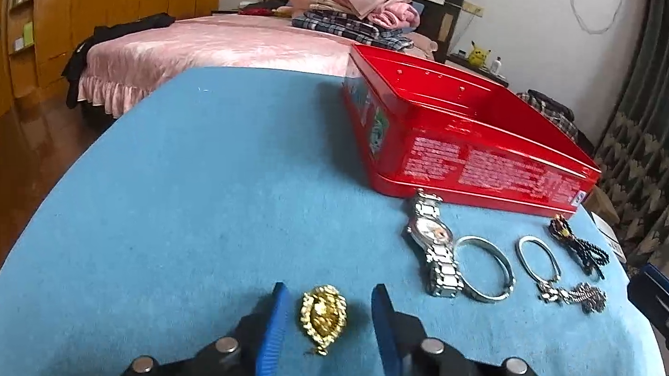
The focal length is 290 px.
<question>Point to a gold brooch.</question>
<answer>(322, 317)</answer>
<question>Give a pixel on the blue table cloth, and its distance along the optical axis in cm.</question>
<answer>(181, 207), 15.1 cm</answer>
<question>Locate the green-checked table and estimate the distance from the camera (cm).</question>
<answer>Can't see any green-checked table.</answer>
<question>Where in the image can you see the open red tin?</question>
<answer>(460, 137)</answer>
